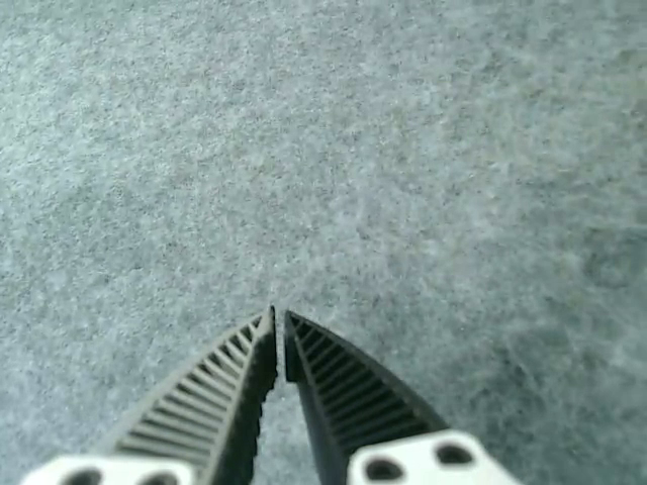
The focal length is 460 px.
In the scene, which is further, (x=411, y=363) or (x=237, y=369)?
(x=411, y=363)

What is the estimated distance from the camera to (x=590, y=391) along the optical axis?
0.445 feet

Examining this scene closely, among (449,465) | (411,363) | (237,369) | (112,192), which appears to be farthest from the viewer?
(112,192)

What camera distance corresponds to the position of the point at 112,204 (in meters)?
0.200

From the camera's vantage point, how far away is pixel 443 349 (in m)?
0.149

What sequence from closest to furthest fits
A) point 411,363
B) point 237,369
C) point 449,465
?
point 449,465
point 237,369
point 411,363

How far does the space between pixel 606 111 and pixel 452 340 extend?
0.096 m

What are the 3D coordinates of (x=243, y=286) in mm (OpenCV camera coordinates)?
(-29, 15, 173)

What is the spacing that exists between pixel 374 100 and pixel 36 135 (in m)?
0.165

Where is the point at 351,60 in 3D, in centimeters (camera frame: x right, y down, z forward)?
(1.3, -7.9, 19.3)

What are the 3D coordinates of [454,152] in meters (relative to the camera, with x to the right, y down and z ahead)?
(0.049, -0.035, 0.169)

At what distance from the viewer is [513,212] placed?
0.157 meters

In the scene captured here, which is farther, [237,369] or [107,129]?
[107,129]

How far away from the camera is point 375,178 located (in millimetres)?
173

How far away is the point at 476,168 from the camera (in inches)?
6.48

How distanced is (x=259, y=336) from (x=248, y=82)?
134mm

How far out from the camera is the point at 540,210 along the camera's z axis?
15.5 centimetres

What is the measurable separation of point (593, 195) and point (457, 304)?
0.190 feet

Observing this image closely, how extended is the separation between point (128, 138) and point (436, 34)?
0.463 ft

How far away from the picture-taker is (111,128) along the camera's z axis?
21.3 centimetres

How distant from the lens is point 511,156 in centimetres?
16.3

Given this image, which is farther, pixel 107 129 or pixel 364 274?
pixel 107 129

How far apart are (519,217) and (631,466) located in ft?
0.261
